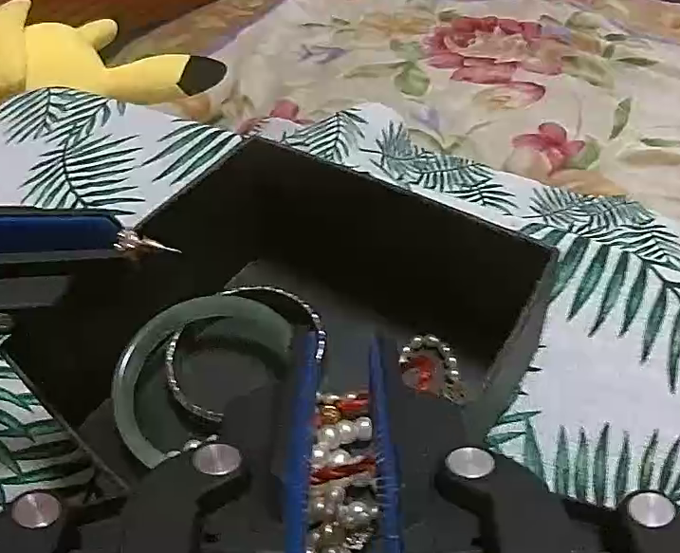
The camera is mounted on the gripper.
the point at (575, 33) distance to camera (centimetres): 96.5
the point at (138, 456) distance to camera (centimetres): 19.2
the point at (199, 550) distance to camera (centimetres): 6.9
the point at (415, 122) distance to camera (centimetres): 80.7
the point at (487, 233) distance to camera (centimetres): 17.8
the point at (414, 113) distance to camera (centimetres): 82.6
